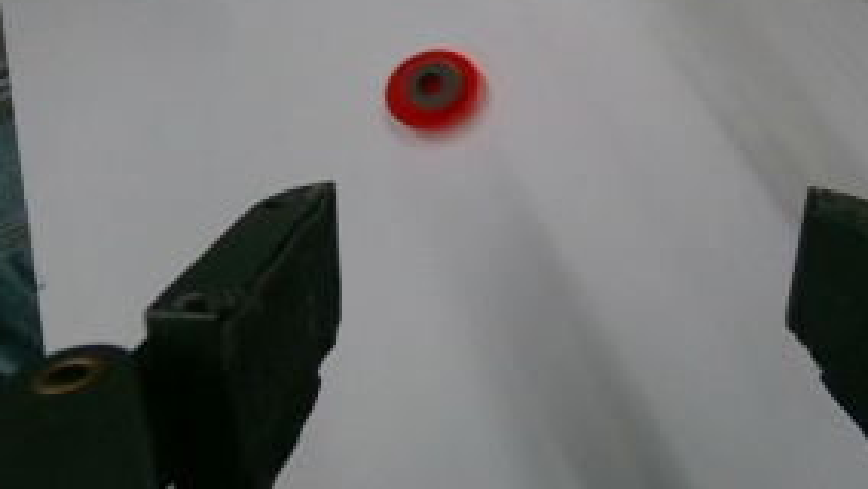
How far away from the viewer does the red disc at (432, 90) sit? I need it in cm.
21 centimetres or so.
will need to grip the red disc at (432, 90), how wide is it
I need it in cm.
About 3 centimetres, judging by the image.
